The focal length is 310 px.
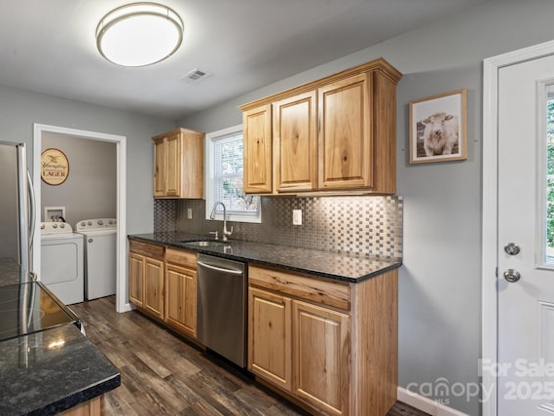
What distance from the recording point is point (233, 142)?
3368 mm

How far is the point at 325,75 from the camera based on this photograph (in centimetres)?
250

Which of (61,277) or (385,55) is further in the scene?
(61,277)

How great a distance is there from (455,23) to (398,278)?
1.61 meters

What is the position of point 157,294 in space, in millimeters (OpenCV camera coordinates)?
(-1266, 913, 3178)

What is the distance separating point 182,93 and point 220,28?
1300 mm

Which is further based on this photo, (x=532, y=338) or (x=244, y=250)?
(x=244, y=250)

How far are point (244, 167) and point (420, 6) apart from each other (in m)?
1.62

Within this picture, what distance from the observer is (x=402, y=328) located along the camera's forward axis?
2052 mm

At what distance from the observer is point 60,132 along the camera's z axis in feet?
10.4

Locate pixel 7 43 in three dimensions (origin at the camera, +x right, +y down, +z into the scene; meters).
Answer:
(-1.92, -1.17, 2.11)

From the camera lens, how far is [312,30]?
2.02 m

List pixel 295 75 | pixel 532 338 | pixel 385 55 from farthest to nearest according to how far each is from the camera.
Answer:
pixel 295 75
pixel 385 55
pixel 532 338

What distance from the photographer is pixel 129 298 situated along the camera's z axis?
12.1 ft

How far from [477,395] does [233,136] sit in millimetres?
2909

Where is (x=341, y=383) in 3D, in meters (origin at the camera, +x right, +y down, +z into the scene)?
(0.35, 0.96, 1.69)

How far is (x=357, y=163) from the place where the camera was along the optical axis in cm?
192

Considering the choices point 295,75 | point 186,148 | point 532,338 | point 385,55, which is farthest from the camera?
point 186,148

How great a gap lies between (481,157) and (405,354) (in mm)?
1309

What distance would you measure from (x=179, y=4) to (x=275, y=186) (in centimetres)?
133

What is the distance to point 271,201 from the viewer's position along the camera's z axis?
115 inches

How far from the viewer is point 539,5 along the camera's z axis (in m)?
1.61

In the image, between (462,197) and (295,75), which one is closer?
(462,197)
